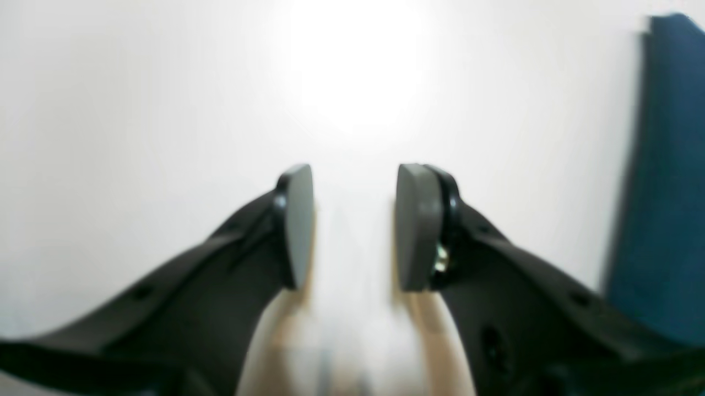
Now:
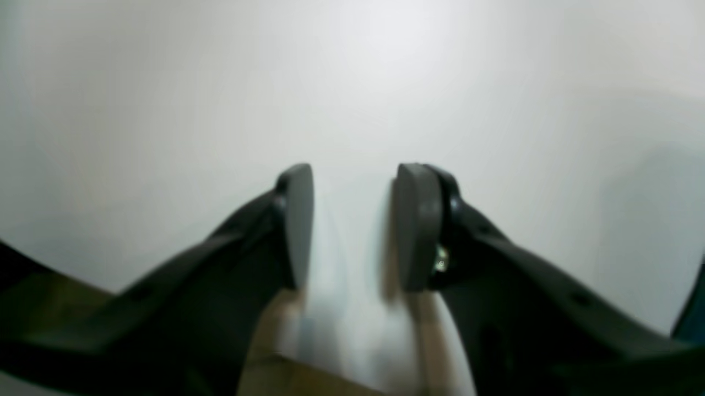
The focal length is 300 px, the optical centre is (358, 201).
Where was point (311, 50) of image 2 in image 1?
[192, 144]
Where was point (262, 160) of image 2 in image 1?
[162, 245]
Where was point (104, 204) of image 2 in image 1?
[26, 301]
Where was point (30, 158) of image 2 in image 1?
out of view
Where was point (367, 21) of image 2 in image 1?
[236, 113]
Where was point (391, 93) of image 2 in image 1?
[267, 172]
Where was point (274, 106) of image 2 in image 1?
[166, 196]
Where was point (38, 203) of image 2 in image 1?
out of view
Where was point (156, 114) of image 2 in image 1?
[62, 215]
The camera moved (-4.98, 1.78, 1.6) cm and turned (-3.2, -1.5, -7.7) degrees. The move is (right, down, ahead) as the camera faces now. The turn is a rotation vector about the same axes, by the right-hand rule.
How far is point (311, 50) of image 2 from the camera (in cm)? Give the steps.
In image 1: (192, 144)
Lens distortion: small
With the camera's turn undone = (192, 144) rotated by (3.2, 1.5, 7.7) degrees = (210, 106)
Parallax in x = 210 - 311 = -101 px
Pixels from centre = 210 - 358 = -148 px
Depth = (focal length * move right - pixels from centre * move ahead) / parallax = (300 * (-4.98) - (-148) * 1.6) / (-101) = (-1494 - (-236.8)) / (-101) = -1257.2 / (-101) = 12.4 cm
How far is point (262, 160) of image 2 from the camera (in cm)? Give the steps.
In image 1: (162, 245)
Lens distortion: small
With the camera's turn undone = (162, 245) rotated by (3.2, 1.5, 7.7) degrees = (171, 202)
Parallax in x = 171 - 262 = -91 px
Pixels from centre = 171 - 358 = -187 px
Depth = (focal length * move right - pixels from centre * move ahead) / parallax = (300 * (-4.98) - (-187) * 1.6) / (-91) = (-1494 - (-299.2)) / (-91) = -1194.8 / (-91) = 13.1 cm
